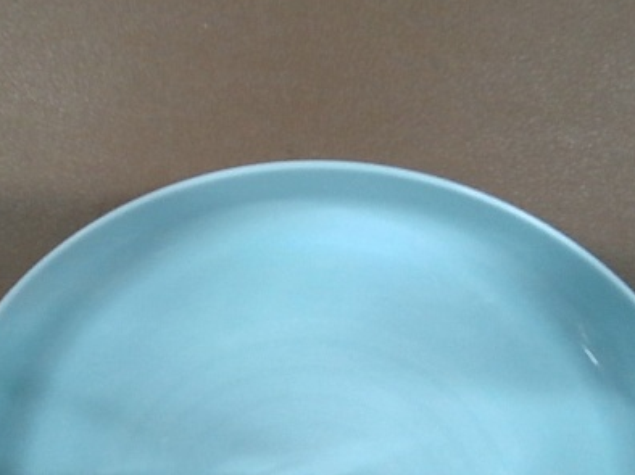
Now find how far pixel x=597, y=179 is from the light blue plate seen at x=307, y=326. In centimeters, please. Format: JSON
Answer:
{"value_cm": 7.4}
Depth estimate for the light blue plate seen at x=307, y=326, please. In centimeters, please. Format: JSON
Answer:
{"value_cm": 14.9}
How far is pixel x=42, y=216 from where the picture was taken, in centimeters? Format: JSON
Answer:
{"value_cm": 14.9}
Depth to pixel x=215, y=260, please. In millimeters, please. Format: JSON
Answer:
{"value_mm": 147}
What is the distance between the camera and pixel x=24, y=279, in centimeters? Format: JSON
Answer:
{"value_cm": 13.0}
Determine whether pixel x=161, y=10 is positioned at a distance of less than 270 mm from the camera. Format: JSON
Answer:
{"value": true}
